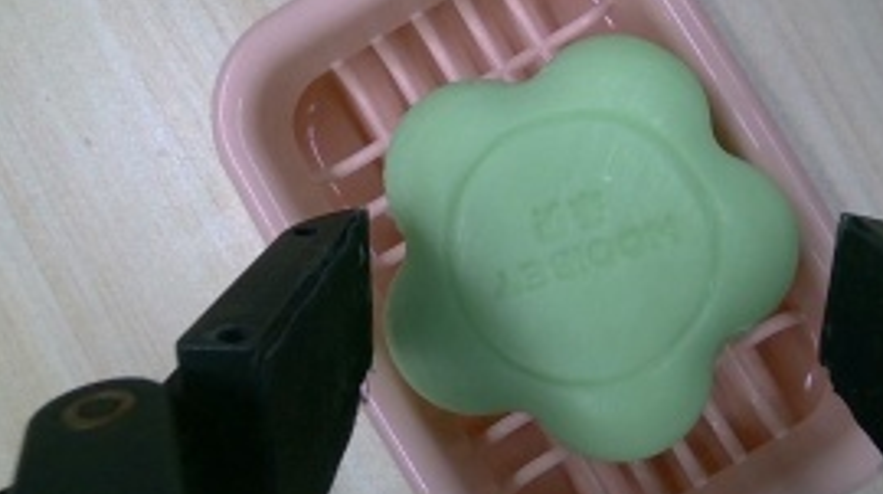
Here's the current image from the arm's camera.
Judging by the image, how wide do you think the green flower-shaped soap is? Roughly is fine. approx. 6 cm
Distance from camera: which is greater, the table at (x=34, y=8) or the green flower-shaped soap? the table
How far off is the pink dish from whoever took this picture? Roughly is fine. approx. 12 cm
